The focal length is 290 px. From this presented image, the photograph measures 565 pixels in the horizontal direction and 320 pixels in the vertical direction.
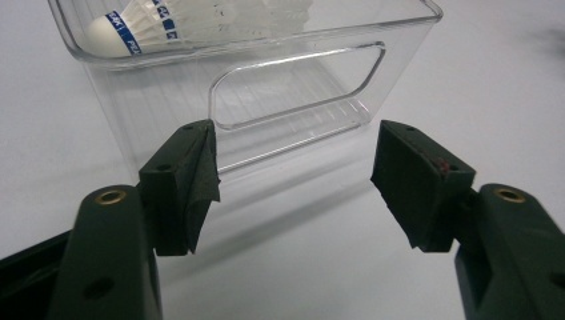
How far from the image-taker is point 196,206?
0.281 ft

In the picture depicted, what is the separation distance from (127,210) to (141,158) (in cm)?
5.5

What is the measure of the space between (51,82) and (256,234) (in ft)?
0.48

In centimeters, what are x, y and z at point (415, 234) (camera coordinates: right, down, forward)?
(4.1, 2.3, 8.7)

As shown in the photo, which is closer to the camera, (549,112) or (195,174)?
(195,174)

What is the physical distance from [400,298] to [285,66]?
167 millimetres

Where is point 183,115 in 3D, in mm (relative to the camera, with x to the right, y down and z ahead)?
(-34, -15, 100)

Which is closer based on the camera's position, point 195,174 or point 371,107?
point 195,174

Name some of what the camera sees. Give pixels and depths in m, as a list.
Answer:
- handle cut-out [296,84]: 0.206 m

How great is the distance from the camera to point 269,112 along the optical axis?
185mm

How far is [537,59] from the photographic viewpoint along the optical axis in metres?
0.32

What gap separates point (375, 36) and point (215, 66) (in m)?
0.07

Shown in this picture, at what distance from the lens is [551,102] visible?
0.27 meters

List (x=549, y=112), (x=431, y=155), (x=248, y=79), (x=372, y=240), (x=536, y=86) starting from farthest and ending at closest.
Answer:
(x=536, y=86) → (x=549, y=112) → (x=248, y=79) → (x=372, y=240) → (x=431, y=155)

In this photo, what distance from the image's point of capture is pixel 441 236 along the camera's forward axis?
0.08 m

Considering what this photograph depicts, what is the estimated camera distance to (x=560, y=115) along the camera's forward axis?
0.26 meters

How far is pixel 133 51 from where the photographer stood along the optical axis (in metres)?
0.16

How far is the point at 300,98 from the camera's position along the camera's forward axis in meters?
0.20
